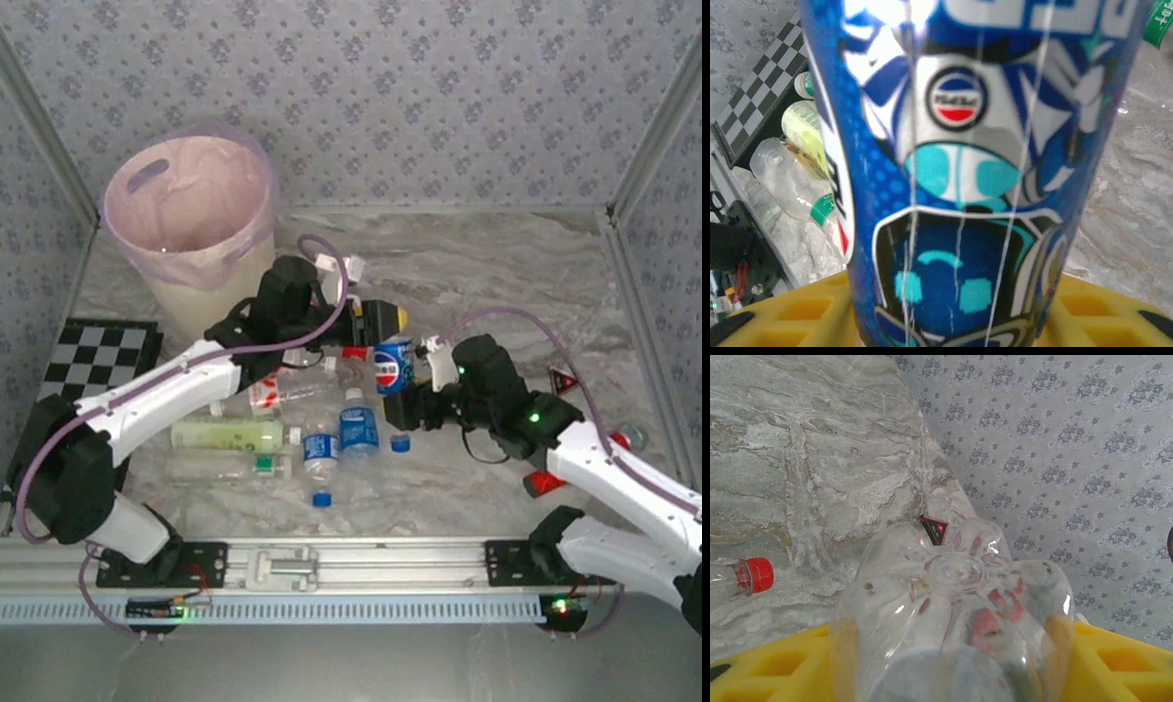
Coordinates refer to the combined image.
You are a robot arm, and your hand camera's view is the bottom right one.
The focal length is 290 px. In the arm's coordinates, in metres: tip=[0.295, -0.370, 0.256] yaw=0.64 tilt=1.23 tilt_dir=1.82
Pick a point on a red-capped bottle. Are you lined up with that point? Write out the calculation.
Red-capped bottle: at (746, 575)
Going straight down, the gripper lands at: (948, 635)
Offset right in the image ≈ -0.029 m
Offset up in the image ≈ 0.076 m
Image right, in the arm's axes = (cos(yaw), sin(yaw)) = (cos(0.64), sin(0.64)) = (0.802, 0.597)
Image up, in the arm's axes = (-sin(yaw), cos(yaw)) = (-0.597, 0.802)
Move = offset right × image right + offset up × image up = -0.029 × (0.802, 0.597) + 0.076 × (-0.597, 0.802) = (-0.069, 0.044) m
New position = tip + move = (0.295, -0.370) + (-0.069, 0.044) = (0.226, -0.326) m
Length of the move = √((-0.069)² + 0.044²) = 0.082 m
Lined up (within 0.02 m)? 0.082 ≥ 0.02, so no
